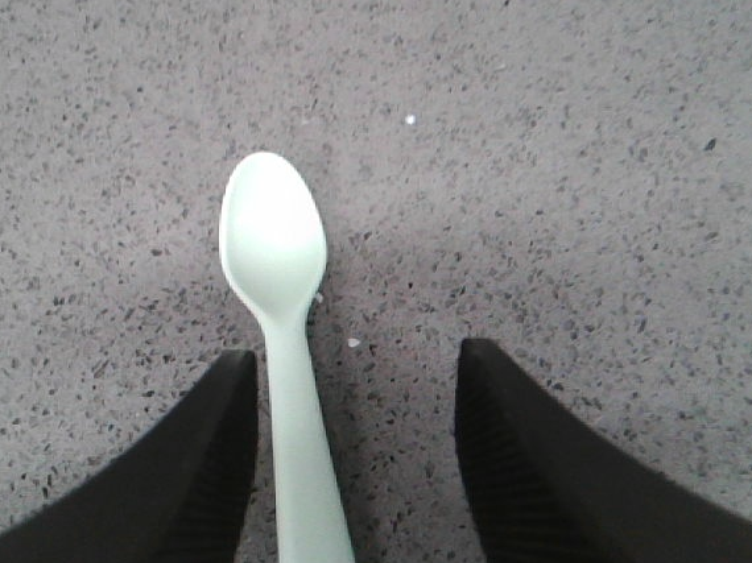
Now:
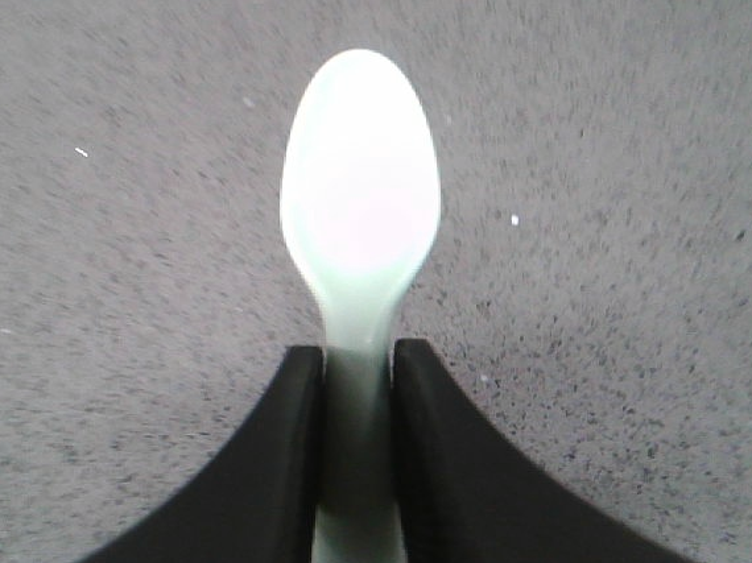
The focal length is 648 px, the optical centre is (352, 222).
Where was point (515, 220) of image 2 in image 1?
[410, 120]
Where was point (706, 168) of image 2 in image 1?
[668, 52]
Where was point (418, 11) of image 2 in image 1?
out of view
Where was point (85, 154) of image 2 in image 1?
out of view
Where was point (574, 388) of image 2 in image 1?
hidden
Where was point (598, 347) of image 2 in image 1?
[515, 297]
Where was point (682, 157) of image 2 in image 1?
[638, 37]
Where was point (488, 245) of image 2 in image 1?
[371, 154]
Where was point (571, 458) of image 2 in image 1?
hidden
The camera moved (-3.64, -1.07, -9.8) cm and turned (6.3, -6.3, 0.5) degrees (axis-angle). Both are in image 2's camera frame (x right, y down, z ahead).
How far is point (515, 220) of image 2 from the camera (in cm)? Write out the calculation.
Same point in image 1: (410, 120)
Lens distortion: small
Corrected for the turn = (410, 120) rotated by (-6.3, 6.3, -0.5) degrees = (481, 190)
Disparity in x = 481 - 515 = -34 px
Pixels from centre = 481 - 352 = 129 px
Depth = (focal length * move right - pixels from centre * move ahead) / disparity = (648 * (-3.64) - 129 * (-9.8)) / (-34) = (-2358.72 - (-1264.2)) / (-34) = -1094.52 / (-34) = 32.2 cm
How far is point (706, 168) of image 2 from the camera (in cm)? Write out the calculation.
Same point in image 1: (668, 52)
Lens distortion: small
Corrected for the turn = (668, 52) rotated by (-6.3, 6.3, -0.5) degrees = (751, 115)
Disparity in y = 115 - 168 = -53 px
Pixels from centre = 115 - 222 = -107 px
Depth = (focal length * move down - pixels from centre * move ahead) / disparity = (648 * (-1.07) - (-107) * (-9.8)) / (-53) = (-693.36 - 1048.6) / (-53) = -1741.96 / (-53) = 32.9 cm
